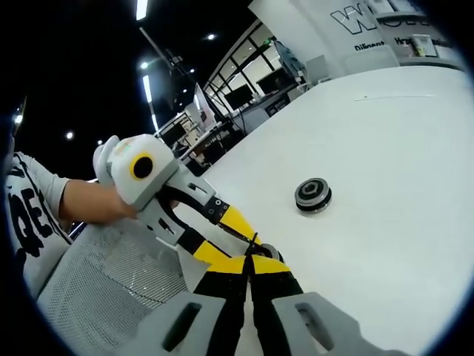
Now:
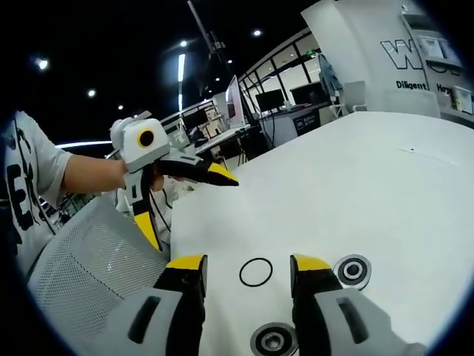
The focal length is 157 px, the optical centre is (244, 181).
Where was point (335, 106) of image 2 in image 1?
[302, 85]
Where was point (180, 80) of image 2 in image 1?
[149, 101]
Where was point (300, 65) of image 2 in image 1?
[260, 56]
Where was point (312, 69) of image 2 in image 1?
[273, 57]
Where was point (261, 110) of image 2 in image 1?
[234, 109]
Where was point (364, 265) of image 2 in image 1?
[320, 184]
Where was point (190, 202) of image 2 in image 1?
hidden
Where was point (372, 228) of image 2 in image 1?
[329, 161]
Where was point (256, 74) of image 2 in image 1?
[221, 76]
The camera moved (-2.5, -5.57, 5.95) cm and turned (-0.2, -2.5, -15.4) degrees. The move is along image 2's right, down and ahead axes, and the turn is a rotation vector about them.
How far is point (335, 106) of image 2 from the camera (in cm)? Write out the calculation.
Match in image 1: (302, 85)
Lens distortion: too large to triangulate
Depth ≈ 180.7 cm
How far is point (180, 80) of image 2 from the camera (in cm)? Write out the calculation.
Match in image 1: (149, 101)
Lens distortion: too large to triangulate
Depth ≈ 294.6 cm
